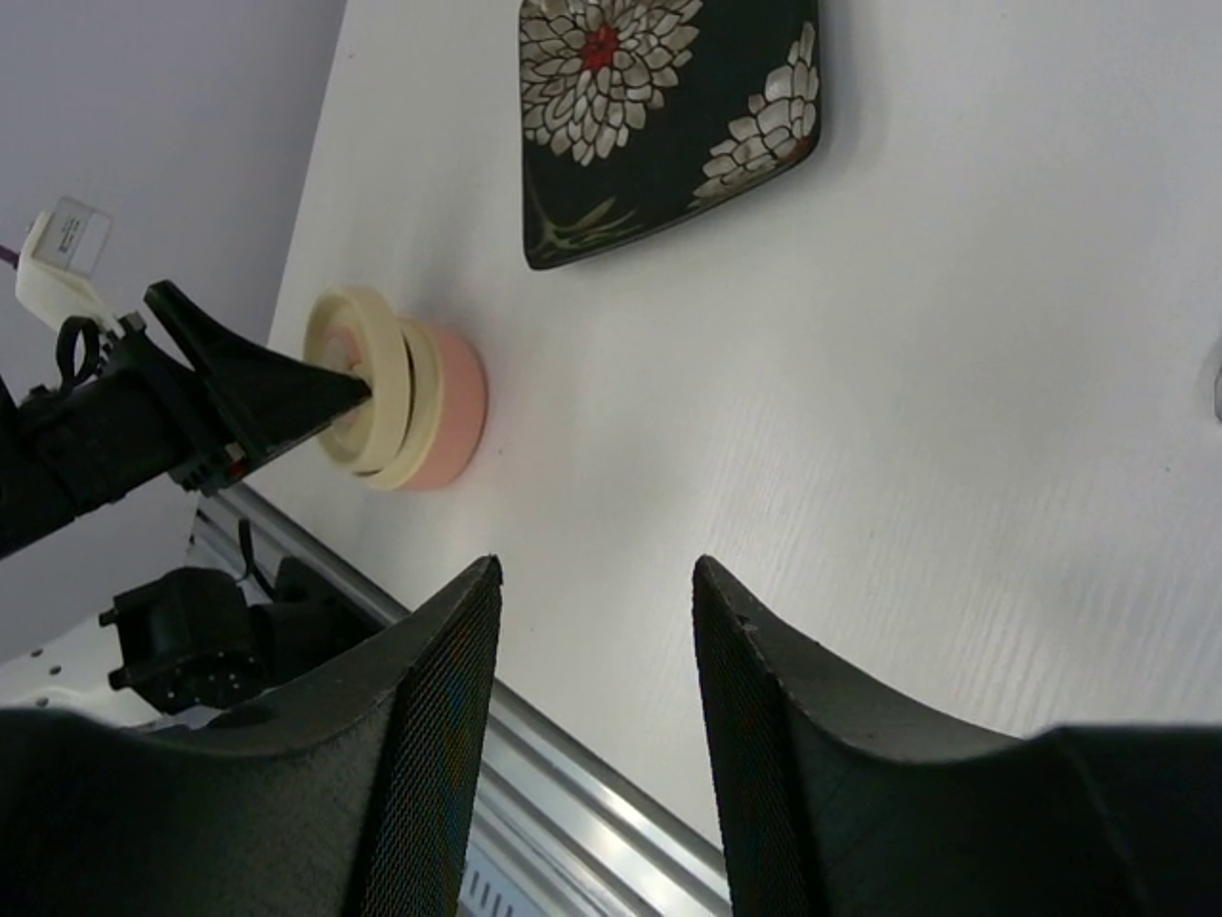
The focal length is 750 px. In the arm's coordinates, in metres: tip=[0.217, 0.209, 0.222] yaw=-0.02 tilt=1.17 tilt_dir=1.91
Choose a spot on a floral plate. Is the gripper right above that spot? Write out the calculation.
Floral plate: pixel (663, 106)
Spot straight below the gripper: (923, 579)
Offset right in the picture: about -0.116 m
Offset up in the picture: about 0.259 m
Picture right, in the arm's axes = (cos(yaw), sin(yaw)) = (cos(-0.02), sin(-0.02)) = (1.000, -0.020)
Picture up, in the arm's axes = (-sin(yaw), cos(yaw)) = (0.020, 1.000)
Move = offset right * picture right + offset up * picture up = -0.116 * (1.000, -0.020) + 0.259 * (0.020, 1.000) = (-0.111, 0.261) m
New position = tip + move = (0.217, 0.209) + (-0.111, 0.261) = (0.106, 0.470) m
Length of the move = sqrt((-0.111)^2 + 0.261^2) = 0.284 m
Lined up (within 0.02 m)? 0.284 >= 0.02, so no
